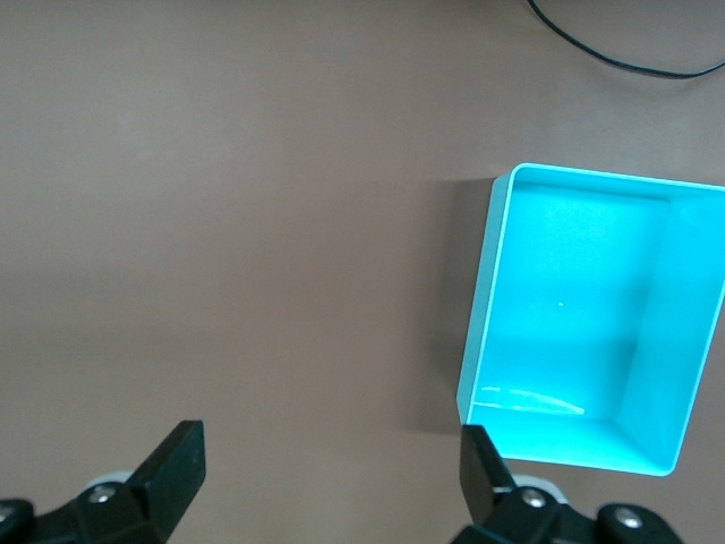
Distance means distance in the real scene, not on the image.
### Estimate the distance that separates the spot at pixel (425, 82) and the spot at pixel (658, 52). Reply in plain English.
Looks like 0.271 meters.

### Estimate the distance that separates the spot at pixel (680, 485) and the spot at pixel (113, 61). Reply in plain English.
Looks like 0.921 meters.

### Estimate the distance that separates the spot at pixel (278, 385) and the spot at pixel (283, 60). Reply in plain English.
Looks like 0.409 meters.

